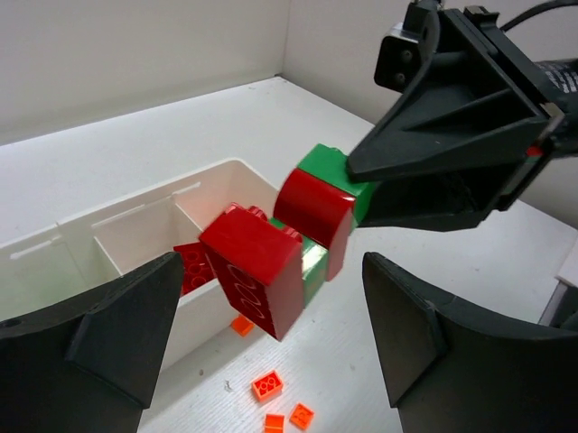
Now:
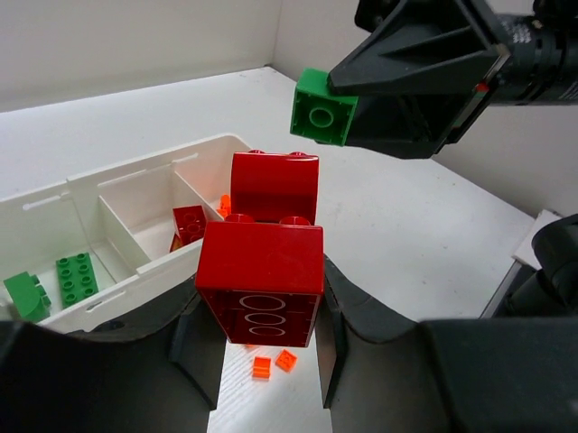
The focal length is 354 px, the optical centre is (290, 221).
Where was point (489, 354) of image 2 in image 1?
on the gripper
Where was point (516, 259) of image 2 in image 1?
[560, 280]
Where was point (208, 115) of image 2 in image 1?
[216, 134]
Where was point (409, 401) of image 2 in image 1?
on the gripper
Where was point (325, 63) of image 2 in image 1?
[338, 70]
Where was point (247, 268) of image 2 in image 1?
moved
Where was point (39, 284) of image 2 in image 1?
hidden
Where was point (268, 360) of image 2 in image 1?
[281, 417]
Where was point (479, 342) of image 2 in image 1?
on the gripper
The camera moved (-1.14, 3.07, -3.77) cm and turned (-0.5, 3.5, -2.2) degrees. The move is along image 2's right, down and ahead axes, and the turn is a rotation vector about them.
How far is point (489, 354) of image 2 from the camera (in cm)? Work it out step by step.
Match in image 1: it moves with the camera, so can't triangulate
Estimated depth ~ 3.2 cm
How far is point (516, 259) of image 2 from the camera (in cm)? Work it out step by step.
Match in image 1: (560, 280)
Lens distortion: small
Corrected for the turn = (560, 280) rotated by (0.5, -3.5, 2.2) degrees = (525, 284)
Shift in y = 284 - 259 = 25 px
Pixels from centre = 284 - 221 = 63 px
Depth = (focal length * move down - pixels from centre * move ahead) / shift = (354 * 3.07 - 63 * (-3.77)) / 25 = (1086.78 - (-237.51)) / 25 = 1324.29 / 25 = 53.0 cm
